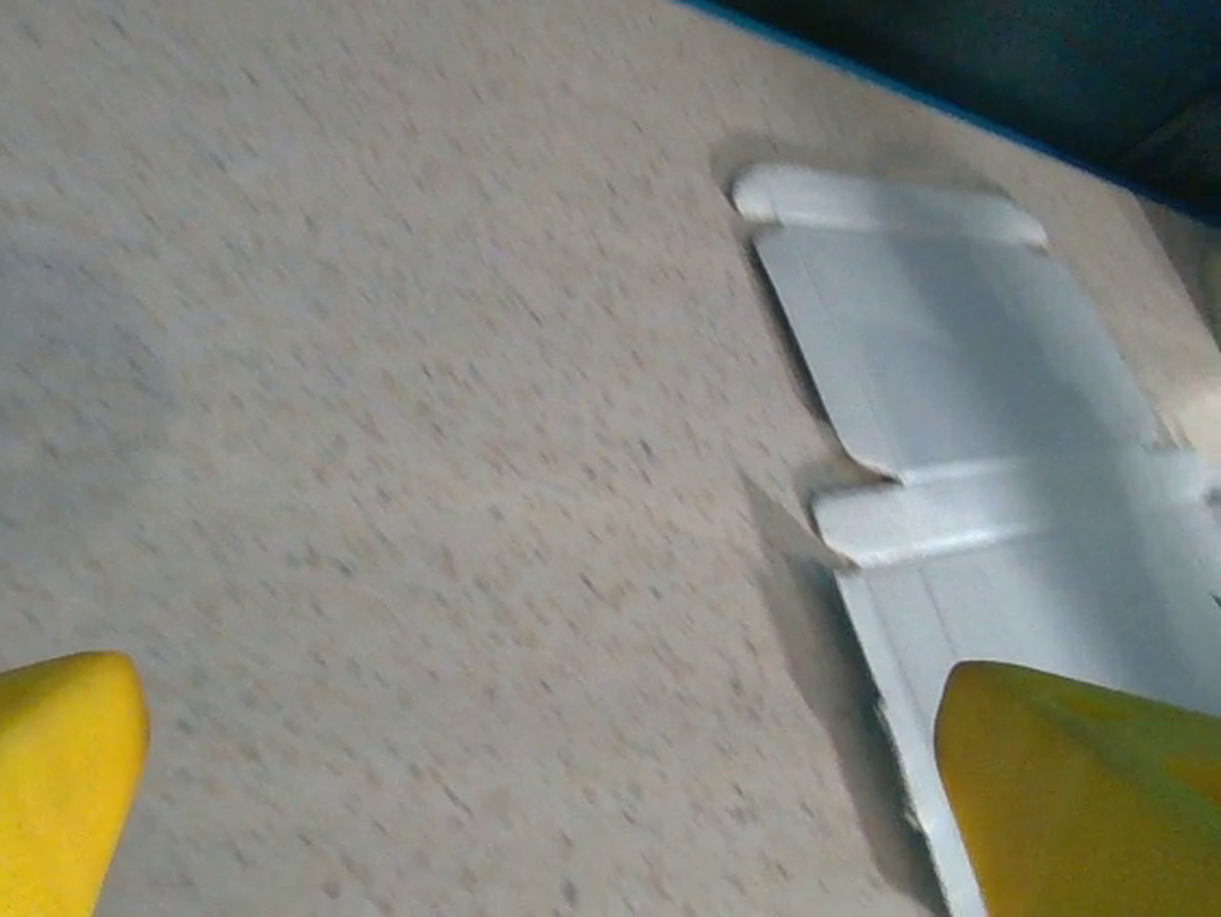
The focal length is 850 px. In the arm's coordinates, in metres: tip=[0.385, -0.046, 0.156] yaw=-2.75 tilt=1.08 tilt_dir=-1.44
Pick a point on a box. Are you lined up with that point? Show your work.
Box: pixel (972, 363)
Where the gripper would land if lowered vertically: (281, 812)
Offset right in the image ≈ 0.300 m
Offset up in the image ≈ 0.211 m
Image right, in the arm's axes = (cos(yaw), sin(yaw)) = (cos(-2.75), sin(-2.75)) = (-0.924, -0.382)
Image up, in the arm's axes = (-sin(yaw), cos(yaw)) = (0.382, -0.924)
Move = offset right × image right + offset up × image up = 0.300 × (-0.924, -0.382) + 0.211 × (0.382, -0.924) = (-0.197, -0.310) m
Target = tip + move = (0.385, -0.046) + (-0.197, -0.310) = (0.188, -0.356) m
Distance to move = √((-0.197)² + (-0.310)²) = 0.367 m
Lined up (within 0.02 m)? 0.367 ≥ 0.02, so no
